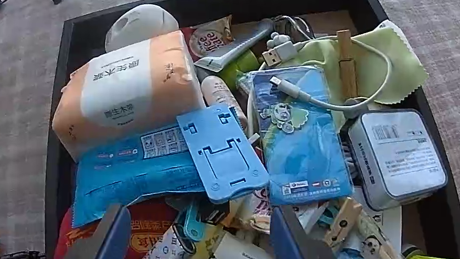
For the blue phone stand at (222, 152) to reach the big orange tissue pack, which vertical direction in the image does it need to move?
Up.
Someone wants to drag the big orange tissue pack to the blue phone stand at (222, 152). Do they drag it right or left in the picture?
Right.
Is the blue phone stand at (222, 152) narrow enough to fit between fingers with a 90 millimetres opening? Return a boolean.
True
